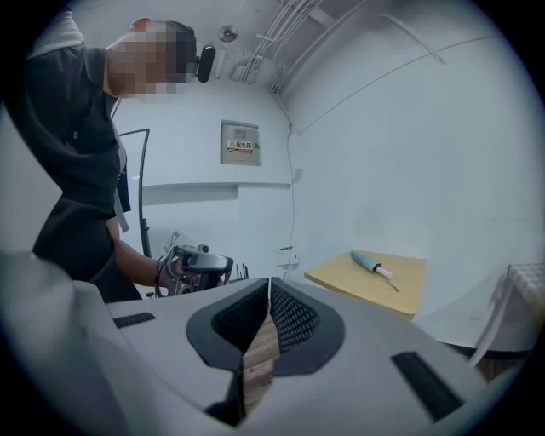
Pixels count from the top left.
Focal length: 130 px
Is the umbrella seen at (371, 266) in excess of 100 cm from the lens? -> No.
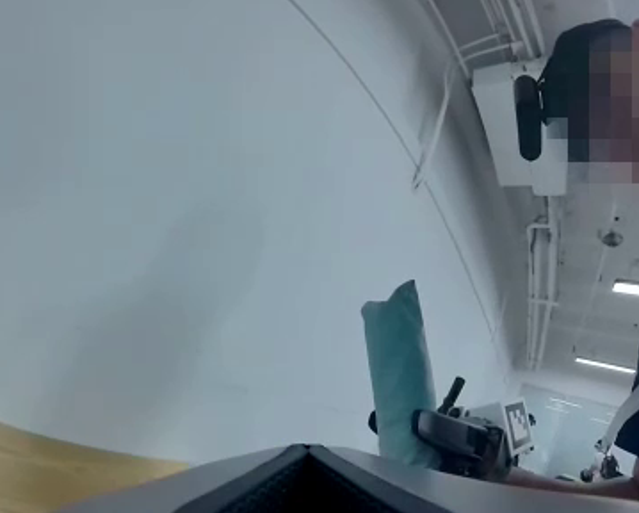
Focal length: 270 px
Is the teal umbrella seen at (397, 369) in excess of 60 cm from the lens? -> No.
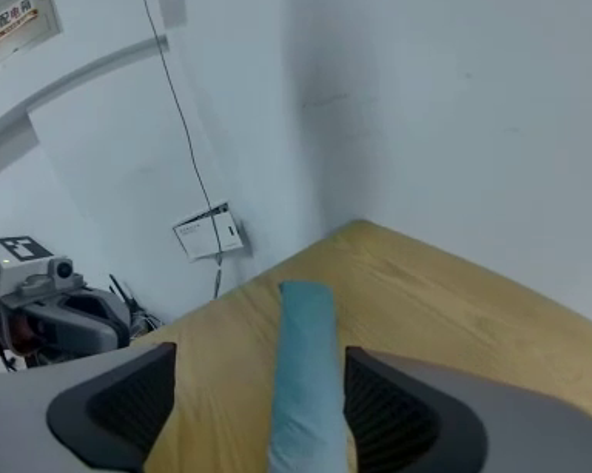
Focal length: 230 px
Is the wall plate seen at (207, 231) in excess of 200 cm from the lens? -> No.
